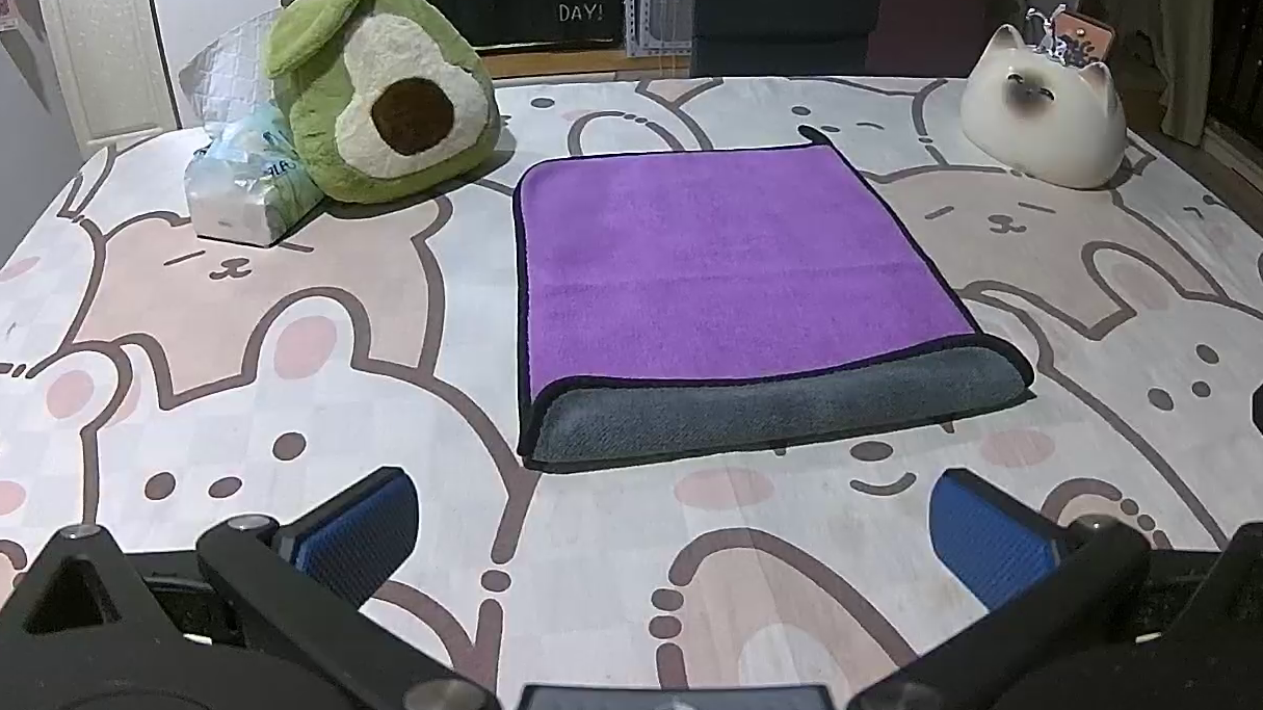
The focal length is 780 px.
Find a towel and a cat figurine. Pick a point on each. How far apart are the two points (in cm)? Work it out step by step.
Towel: pixel (728, 284), depth ≈ 51.7 cm
Cat figurine: pixel (1046, 122), depth ≈ 63.9 cm
Difference across the image ≈ 33.9 cm
Depth difference = 63.9 - 51.7 = 12.2 cm
Straight-line distance = √(difference across the image² + depth difference²) = √(33.9² + 12.2²) = 36.0 cm
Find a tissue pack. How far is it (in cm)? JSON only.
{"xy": [242, 189], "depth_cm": 51.8}
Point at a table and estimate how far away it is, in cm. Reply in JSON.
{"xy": [154, 367], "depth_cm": 43.0}
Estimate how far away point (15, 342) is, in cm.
43.6
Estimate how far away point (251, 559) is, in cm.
8.3
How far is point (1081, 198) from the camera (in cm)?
64.7
